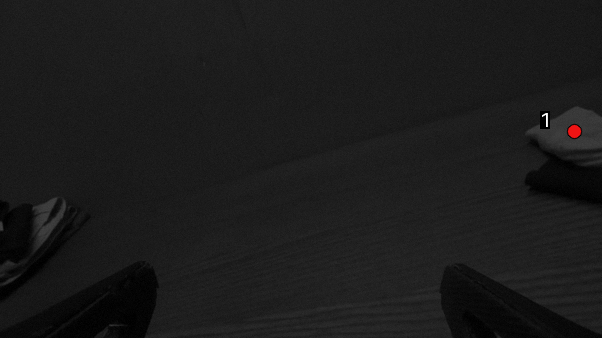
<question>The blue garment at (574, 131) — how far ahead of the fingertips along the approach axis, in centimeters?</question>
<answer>27.6</answer>
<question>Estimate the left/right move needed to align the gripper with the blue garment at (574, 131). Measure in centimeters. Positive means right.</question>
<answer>+32.6</answer>
